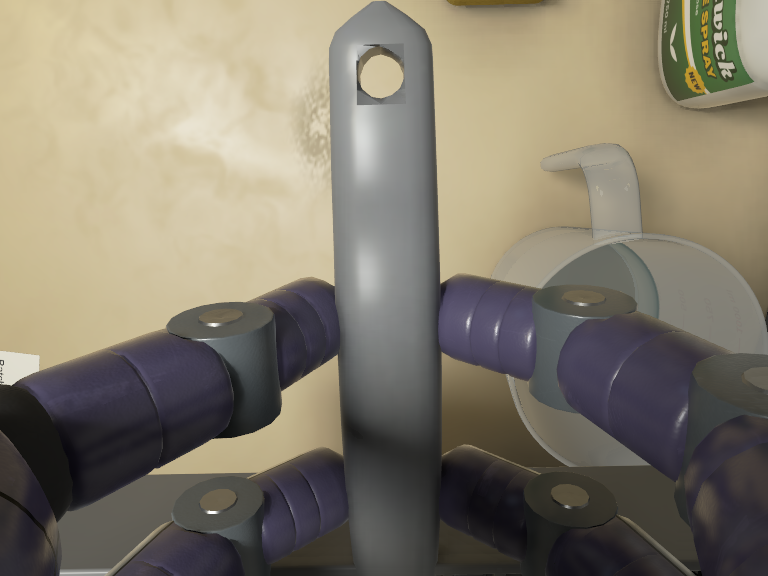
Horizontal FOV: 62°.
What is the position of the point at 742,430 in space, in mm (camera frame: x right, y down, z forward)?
(43, 17, 76)

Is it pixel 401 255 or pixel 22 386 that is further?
pixel 401 255

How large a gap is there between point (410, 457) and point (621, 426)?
0.053 m

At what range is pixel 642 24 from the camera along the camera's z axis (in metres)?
0.404

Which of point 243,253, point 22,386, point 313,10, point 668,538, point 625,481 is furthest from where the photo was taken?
point 243,253

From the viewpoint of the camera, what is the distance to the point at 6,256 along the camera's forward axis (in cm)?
44.0

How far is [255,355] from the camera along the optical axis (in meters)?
0.112

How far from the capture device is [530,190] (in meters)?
0.425

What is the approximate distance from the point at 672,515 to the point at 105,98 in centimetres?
40.6

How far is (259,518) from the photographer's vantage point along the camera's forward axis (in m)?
0.134

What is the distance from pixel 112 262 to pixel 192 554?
359 millimetres

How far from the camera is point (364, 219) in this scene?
0.125 m

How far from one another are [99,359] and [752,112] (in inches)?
17.38

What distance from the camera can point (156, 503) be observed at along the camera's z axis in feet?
0.603

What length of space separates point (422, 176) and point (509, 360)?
4.0cm

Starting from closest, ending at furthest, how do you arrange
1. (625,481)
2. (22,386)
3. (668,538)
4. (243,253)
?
(22,386) → (668,538) → (625,481) → (243,253)

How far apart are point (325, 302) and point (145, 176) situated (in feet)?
1.114

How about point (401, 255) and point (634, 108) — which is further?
point (634, 108)

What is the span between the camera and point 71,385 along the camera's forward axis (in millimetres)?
91

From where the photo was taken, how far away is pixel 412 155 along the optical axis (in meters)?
0.121

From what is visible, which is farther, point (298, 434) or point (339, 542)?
point (298, 434)

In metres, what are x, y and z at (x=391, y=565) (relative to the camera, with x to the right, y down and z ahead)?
(0.002, 0.065, 0.148)

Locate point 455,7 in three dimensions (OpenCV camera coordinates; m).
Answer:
(0.045, -0.178, 0.405)
